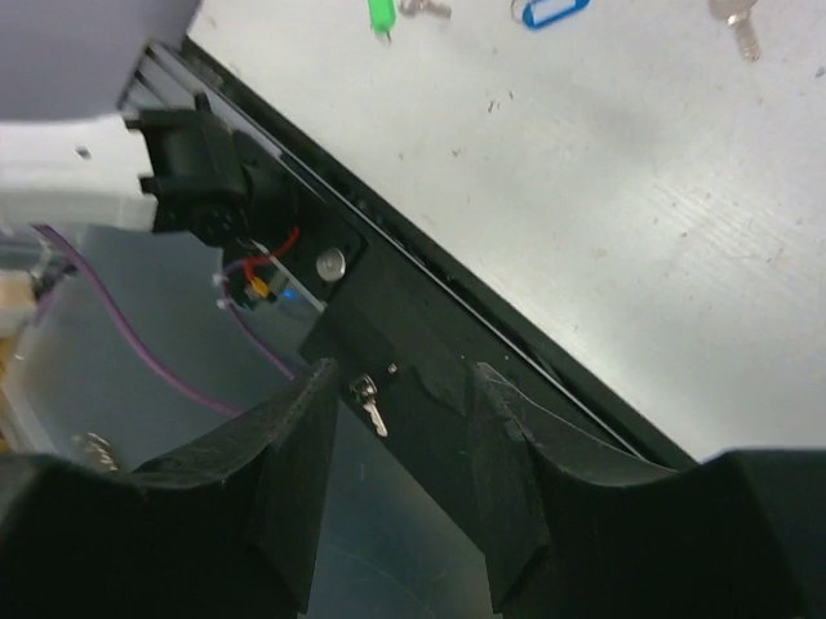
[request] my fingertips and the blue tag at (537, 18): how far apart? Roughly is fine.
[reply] 332 millimeters
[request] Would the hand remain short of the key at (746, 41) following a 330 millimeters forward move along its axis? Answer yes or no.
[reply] no
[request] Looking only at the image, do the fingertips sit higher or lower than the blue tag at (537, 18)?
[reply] lower
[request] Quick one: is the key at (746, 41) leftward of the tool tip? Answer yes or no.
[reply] no
